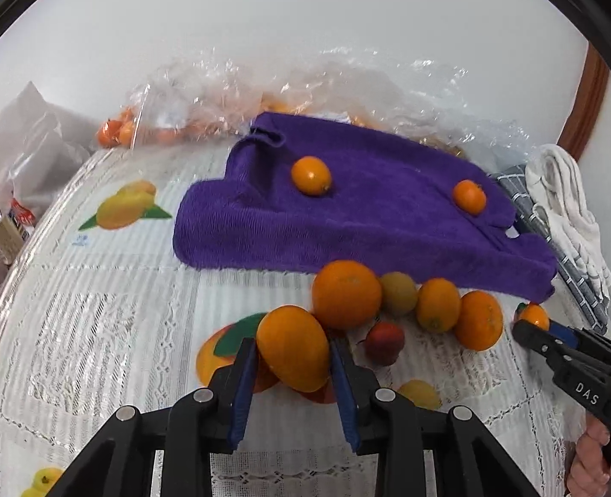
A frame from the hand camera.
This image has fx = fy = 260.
Prompt: Give the depth of point column 147, row 373 relative to the camera. Use mm.
Response: 105 mm.

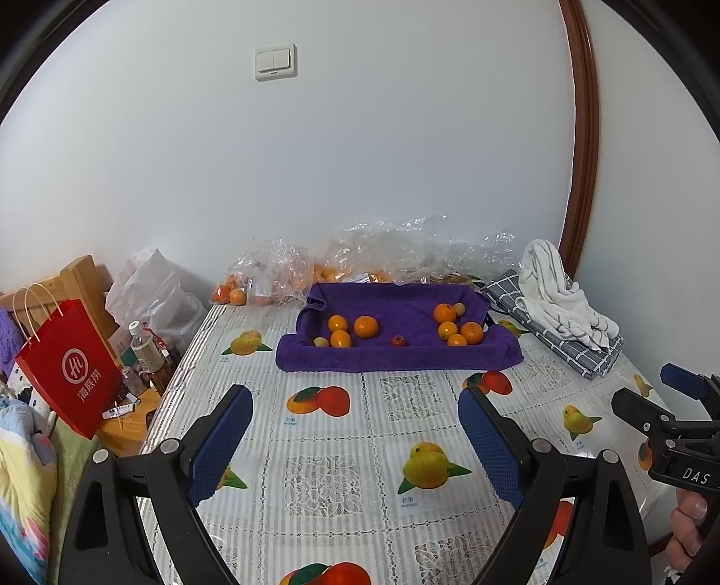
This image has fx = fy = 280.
Prompt: Give the depth of point column 462, row 101 relative to the camera. Use mm.
Response: 462 mm.

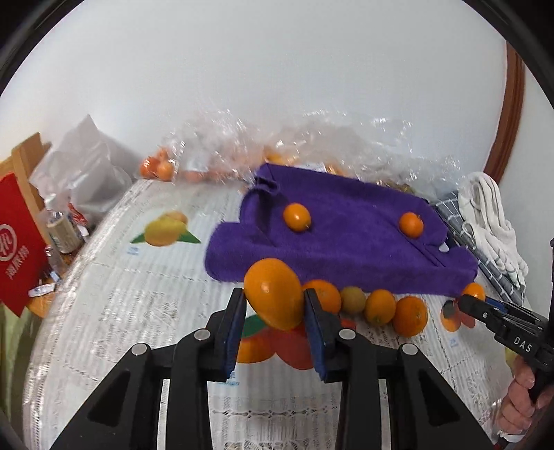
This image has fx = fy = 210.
Prompt: Give the depth of point column 124, row 111 relative to the camera. Use mm.
Response: 342 mm.

